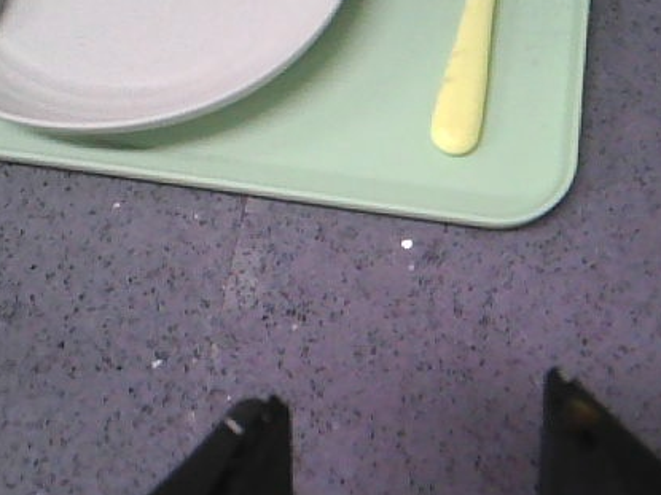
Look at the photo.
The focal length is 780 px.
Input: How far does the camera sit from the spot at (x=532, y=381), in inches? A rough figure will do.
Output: It's 12 in away.
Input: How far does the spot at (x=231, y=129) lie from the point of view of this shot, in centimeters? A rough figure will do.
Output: It's roughly 36 cm from the lens.
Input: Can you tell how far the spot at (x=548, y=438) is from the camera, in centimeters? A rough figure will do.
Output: It's roughly 11 cm from the lens.
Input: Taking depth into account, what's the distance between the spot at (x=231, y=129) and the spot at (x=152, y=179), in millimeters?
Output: Estimated: 42 mm.
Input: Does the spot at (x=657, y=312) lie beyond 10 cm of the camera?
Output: Yes.
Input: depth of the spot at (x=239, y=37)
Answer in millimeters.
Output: That's 375 mm.
